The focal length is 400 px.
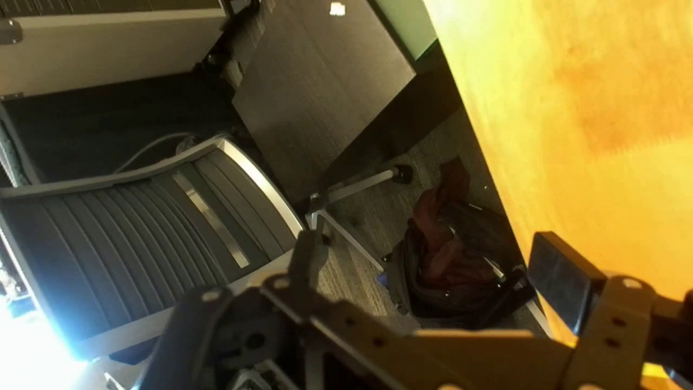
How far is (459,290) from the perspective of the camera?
988 mm

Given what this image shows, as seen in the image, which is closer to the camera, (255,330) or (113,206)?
(255,330)

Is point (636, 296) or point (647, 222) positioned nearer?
point (636, 296)

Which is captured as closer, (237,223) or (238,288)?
(238,288)

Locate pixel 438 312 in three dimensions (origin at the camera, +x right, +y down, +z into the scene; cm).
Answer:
(22.9, 29.3, 100.6)

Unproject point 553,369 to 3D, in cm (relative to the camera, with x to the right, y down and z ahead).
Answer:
(4.3, 3.7, 8.4)

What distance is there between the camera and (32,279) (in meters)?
0.791

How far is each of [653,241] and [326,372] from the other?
0.274 meters

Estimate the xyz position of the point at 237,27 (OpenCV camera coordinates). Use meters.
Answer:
(-0.470, -0.723, 1.693)

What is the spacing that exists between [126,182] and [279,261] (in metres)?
0.459

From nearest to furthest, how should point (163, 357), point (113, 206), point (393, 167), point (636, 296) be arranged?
1. point (163, 357)
2. point (636, 296)
3. point (113, 206)
4. point (393, 167)

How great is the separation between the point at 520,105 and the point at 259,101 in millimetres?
761

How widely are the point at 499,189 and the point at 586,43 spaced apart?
125 millimetres

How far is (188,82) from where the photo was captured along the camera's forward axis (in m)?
1.754

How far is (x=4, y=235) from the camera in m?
0.794

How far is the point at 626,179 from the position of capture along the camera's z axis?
0.883 ft

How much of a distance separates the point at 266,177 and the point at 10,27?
29.30 inches

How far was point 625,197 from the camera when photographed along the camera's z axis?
274mm

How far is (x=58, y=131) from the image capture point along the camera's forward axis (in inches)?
53.59

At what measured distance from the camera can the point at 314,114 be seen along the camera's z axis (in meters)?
0.837

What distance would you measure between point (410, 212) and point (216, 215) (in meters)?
0.657

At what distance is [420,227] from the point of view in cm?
101.7

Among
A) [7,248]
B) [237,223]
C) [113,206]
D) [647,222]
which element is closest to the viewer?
[647,222]
